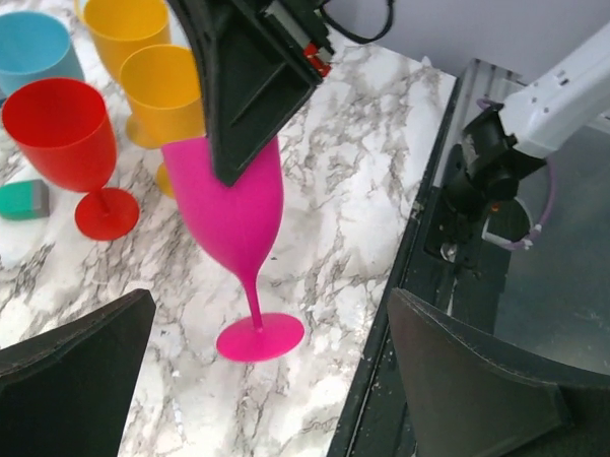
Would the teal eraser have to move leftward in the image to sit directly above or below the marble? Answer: No
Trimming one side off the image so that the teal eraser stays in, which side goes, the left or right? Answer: Right
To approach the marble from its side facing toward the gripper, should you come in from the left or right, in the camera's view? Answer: Right
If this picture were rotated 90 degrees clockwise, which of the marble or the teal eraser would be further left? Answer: The marble
